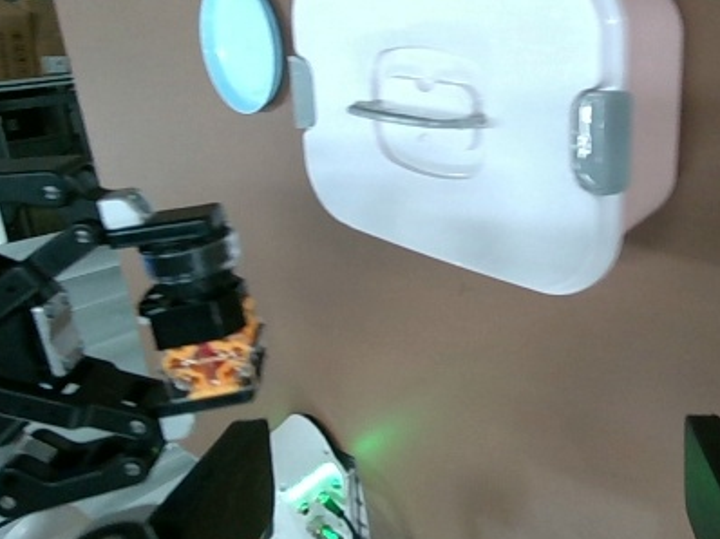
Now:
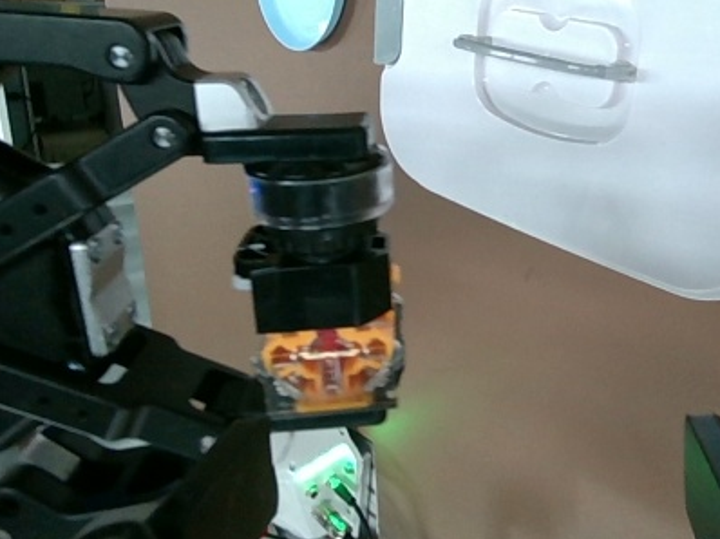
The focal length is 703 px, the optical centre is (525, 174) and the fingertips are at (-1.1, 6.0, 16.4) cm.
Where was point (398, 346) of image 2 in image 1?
[253, 350]
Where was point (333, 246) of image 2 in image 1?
[200, 291]
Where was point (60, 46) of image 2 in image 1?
[11, 191]
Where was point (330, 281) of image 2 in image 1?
[198, 313]
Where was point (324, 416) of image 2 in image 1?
[210, 400]
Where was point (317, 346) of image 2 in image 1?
[199, 355]
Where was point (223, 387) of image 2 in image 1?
[147, 392]
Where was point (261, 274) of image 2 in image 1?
[155, 313]
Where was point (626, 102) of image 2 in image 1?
[484, 143]
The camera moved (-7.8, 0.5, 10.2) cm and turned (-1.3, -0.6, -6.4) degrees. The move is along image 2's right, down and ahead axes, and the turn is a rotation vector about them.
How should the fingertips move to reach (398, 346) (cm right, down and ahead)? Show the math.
Match in image 1: (253, 350)
Lens distortion: small
With the camera's turn undone = (253, 350) rotated by (1.3, 0.6, 6.4) degrees = (246, 302)
Disparity in x = 246 - 398 = -152 px
Pixels from centre = 246 - 525 = -279 px
Depth = (focal length * move right - pixels from centre * move ahead) / disparity = (703 * (-7.8) - (-279) * 10.2) / (-152) = (-5483.4 - (-2845.8)) / (-152) = -2637.6 / (-152) = 17.4 cm
Right of the camera = (x - centre x) * depth / focal length = (398 - 525) * 17.4 / 703 = -3.1 cm
Down from the camera = (y - centre y) * depth / focal length = (346 - 174) * 17.4 / 703 = 4.3 cm
From the fingertips = (right, down, depth) - fingertips = (-3.1, 4.3, 17.4) - (-1.1, 6.0, 16.4) = (-2.0, -1.7, 1.0) cm
Would the fingertips close on that exact spot? maybe
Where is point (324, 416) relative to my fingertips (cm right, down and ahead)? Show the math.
Match in image 1: (210, 400)
Lens distortion: small
With the camera's turn undone = (210, 400) rotated by (1.3, 0.6, 6.4) degrees = (199, 346)
Disparity in x = 199 - 324 = -125 px
Pixels from centre = 199 - 525 = -326 px
Depth = (focal length * move right - pixels from centre * move ahead) / disparity = (703 * (-7.8) - (-326) * 10.2) / (-125) = (-5483.4 - (-3325.2)) / (-125) = -2158.2 / (-125) = 17.3 cm
Right of the camera = (x - centre x) * depth / focal length = (324 - 525) * 17.3 / 703 = -4.9 cm
Down from the camera = (y - centre y) * depth / focal length = (416 - 174) * 17.3 / 703 = 6.0 cm
From the fingertips = (right, down, depth) - fingertips = (-4.9, 6.0, 17.3) - (-1.1, 6.0, 16.4) = (-3.8, 0.0, 0.9) cm
Would the fingertips close on that exact spot? maybe
